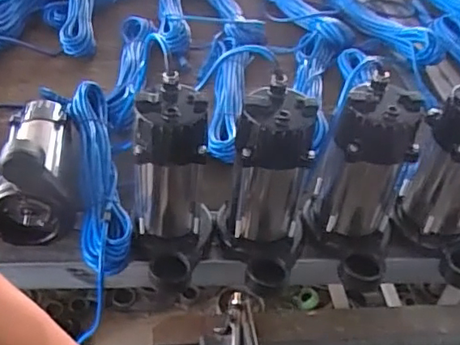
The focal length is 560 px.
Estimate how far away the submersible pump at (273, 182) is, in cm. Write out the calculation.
Edge pixels: (285, 78), (245, 282)
Physical span ≈ 25.8 cm
Apparent span = √((285 − 245)² + (282 − 78)²) = 208 px
Depth = focal length × physical span ÷ apparent span = 560 × 25.8 ÷ 208 = 69.5 cm
